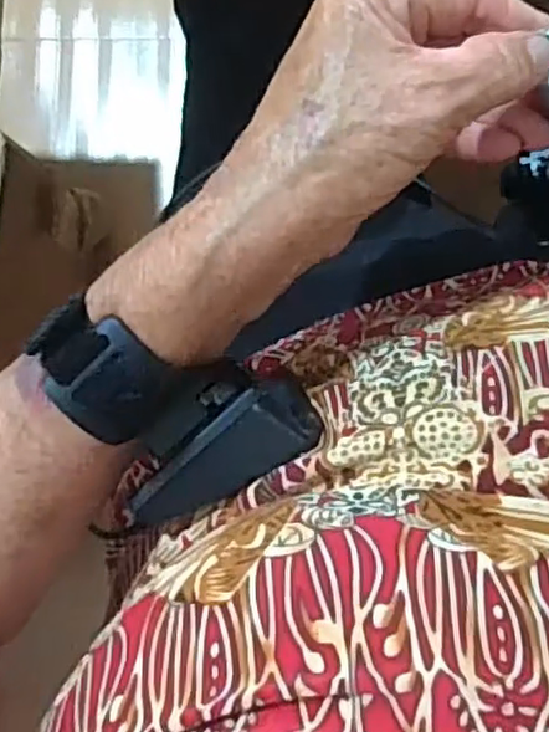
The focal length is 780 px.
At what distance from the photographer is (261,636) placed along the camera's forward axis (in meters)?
0.201

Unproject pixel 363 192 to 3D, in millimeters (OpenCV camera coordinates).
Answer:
(27, -52, 227)

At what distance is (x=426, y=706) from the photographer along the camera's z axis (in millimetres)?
181

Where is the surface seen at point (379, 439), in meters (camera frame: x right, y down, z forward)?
(0.034, 0.022, 0.252)

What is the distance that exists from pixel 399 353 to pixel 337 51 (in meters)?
0.105

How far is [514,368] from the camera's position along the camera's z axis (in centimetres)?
25.3

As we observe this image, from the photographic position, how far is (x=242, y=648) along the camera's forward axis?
7.91 inches

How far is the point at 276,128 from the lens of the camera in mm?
227

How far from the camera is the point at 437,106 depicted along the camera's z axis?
0.219 meters

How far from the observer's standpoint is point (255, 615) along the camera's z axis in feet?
0.676

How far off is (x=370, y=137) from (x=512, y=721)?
0.497 ft

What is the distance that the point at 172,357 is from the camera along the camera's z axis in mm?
253

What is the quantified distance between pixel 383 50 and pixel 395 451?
0.409 feet

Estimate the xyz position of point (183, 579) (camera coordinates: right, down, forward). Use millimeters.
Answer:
(-24, 58, 230)

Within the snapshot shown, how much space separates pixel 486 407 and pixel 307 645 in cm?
9.5

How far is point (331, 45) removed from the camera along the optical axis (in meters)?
0.227
